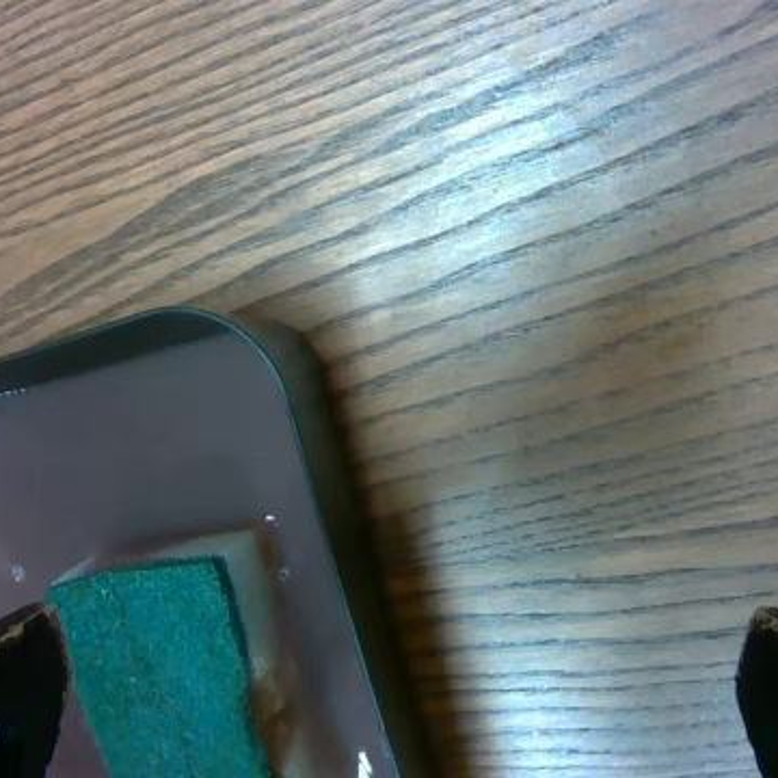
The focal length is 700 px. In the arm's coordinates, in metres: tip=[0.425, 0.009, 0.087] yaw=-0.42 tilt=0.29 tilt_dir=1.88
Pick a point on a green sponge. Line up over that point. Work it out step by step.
Green sponge: at (150, 619)
Spot straight below the gripper: (472, 446)
Offset right in the picture ≈ -0.073 m
Offset up in the picture ≈ -0.037 m
Picture right, in the arm's axes = (cos(yaw), sin(yaw)) = (cos(-0.42), sin(-0.42)) = (0.913, -0.408)
Picture up, in the arm's axes = (-sin(yaw), cos(yaw)) = (0.408, 0.913)
Move = offset right · picture right + offset up · picture up = -0.073 · (0.913, -0.408) + (-0.037) · (0.408, 0.913) = (-0.082, -0.004) m
Goal = tip + move = (0.425, 0.009) + (-0.082, -0.004) = (0.343, 0.005) m
Distance to move = √((-0.082)² + (-0.004)²) = 0.082 m
Lined up already (within 0.02 m)? 0.082 ≥ 0.02, so no
